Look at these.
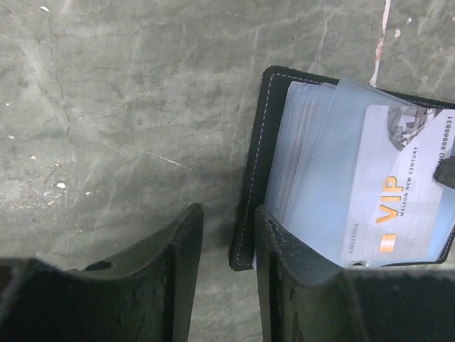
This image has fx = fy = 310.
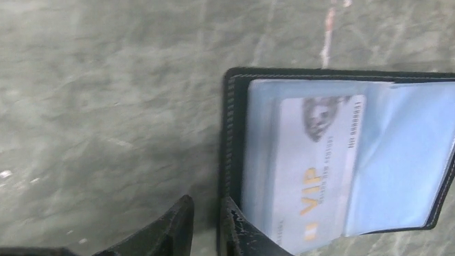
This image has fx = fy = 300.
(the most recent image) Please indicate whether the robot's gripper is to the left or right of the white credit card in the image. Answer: left
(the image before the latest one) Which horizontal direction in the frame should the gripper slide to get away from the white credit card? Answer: left
